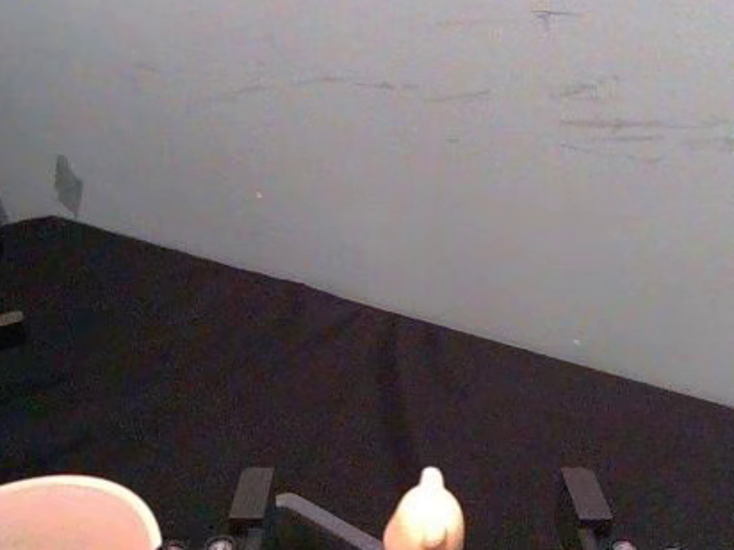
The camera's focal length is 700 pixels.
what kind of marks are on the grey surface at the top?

dark streaky scuffs

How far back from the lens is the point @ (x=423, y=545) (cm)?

13.9

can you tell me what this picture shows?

a robot gripper's view of a black cloth-like surface next to a scuffed grey wall or panel, with a pinkish round item and a pale rounded object with a nub on top along the bottom edge.

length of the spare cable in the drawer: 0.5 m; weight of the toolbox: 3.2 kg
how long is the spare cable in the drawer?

the spare cable is 0.5 m long.

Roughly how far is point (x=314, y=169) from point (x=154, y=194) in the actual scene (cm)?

23.6

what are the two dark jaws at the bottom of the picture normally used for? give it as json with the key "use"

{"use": "gripping and picking up objects"}

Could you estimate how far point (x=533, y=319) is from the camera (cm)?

47.3

